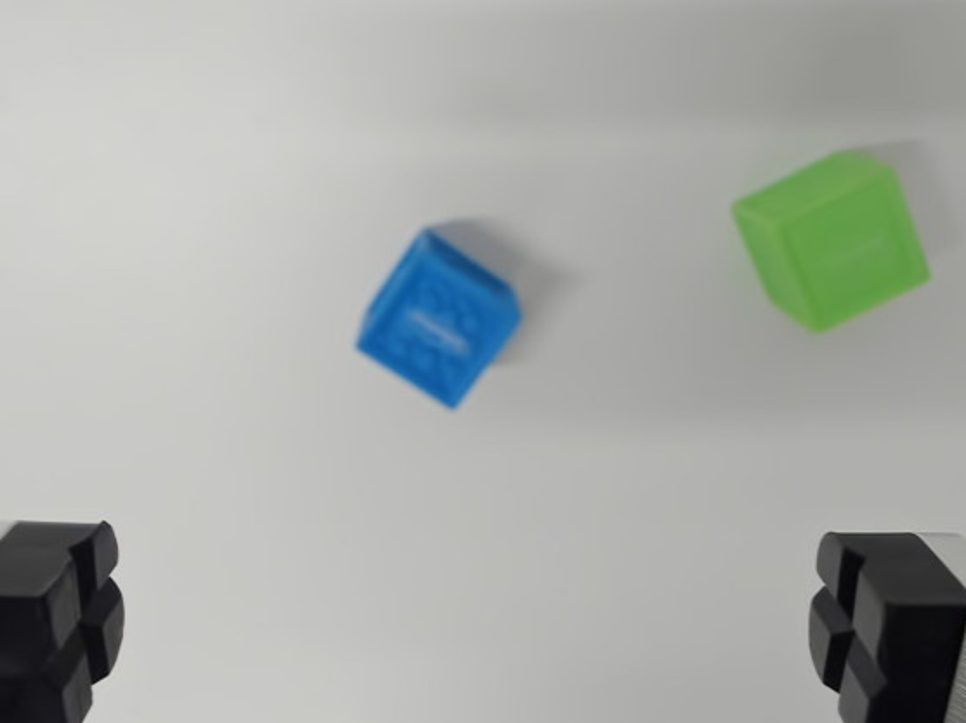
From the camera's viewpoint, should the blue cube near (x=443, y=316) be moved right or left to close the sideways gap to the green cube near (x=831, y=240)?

Right.

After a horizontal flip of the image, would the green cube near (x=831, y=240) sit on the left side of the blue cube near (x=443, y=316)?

Yes.

